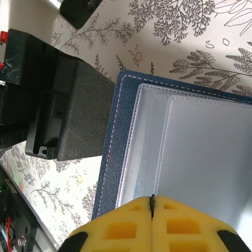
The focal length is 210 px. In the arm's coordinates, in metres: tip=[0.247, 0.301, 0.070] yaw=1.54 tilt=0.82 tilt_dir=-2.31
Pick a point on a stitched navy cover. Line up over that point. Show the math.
Stitched navy cover: pixel (111, 144)
Going straight down, the gripper lands at: (205, 184)
Offset right in the picture ≈ -0.029 m
Offset up in the picture ≈ 0.028 m
Picture right, in the arm's axes = (cos(yaw), sin(yaw)) = (cos(1.54), sin(1.54)) = (0.031, 1.000)
Picture up, in the arm's axes = (-sin(yaw), cos(yaw)) = (-1.000, 0.031)
Move = offset right · picture right + offset up · picture up = -0.029 · (0.031, 1.000) + 0.028 · (-1.000, 0.031) = (-0.029, -0.028) m
Target = tip + move = (0.247, 0.301) + (-0.029, -0.028) = (0.218, 0.273) m
Length of the move = √((-0.029)² + (-0.028)²) = 0.040 m
Lined up to begin with (within 0.02 m)? 0.040 ≥ 0.02, so no
